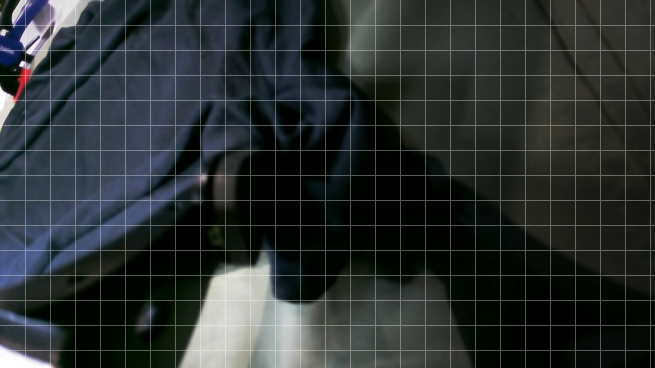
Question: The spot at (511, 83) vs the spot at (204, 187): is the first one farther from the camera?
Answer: Yes

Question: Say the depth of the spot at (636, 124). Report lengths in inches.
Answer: 3.6 in

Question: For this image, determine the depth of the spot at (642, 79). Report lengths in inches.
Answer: 3.6 in

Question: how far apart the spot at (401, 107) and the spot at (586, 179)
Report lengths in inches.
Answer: 2.9 in

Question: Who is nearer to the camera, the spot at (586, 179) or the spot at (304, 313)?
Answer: The spot at (586, 179)

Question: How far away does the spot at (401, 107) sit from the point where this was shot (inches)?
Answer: 5.1 in

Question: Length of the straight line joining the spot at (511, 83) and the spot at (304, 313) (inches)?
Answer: 5.3 in

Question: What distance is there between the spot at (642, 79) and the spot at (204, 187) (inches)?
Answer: 5.8 in

